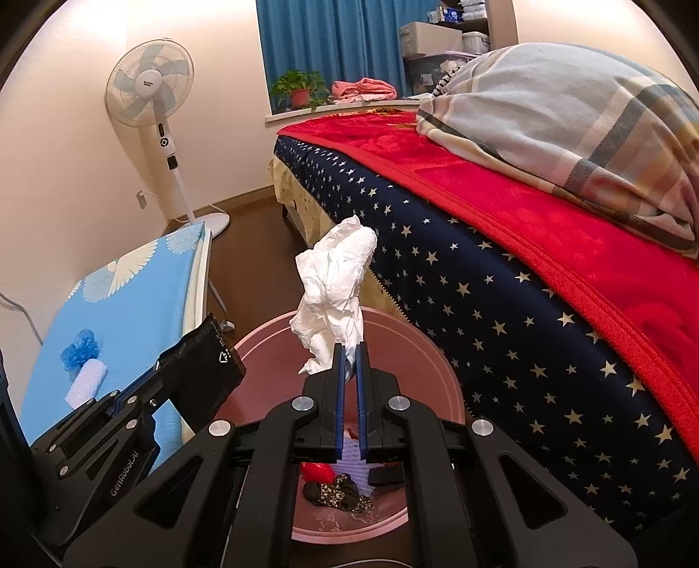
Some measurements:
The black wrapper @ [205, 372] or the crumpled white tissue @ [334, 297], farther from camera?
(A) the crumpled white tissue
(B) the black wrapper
(B) the black wrapper
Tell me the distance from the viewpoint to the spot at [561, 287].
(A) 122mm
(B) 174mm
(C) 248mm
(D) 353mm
(A) 122mm
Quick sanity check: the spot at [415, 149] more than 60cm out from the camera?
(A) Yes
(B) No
(B) No
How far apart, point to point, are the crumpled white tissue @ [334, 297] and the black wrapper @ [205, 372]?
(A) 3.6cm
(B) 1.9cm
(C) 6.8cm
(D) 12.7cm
(D) 12.7cm
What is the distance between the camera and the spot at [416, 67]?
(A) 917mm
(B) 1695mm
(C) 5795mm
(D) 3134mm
(B) 1695mm
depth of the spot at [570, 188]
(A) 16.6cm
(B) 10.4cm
(A) 16.6cm
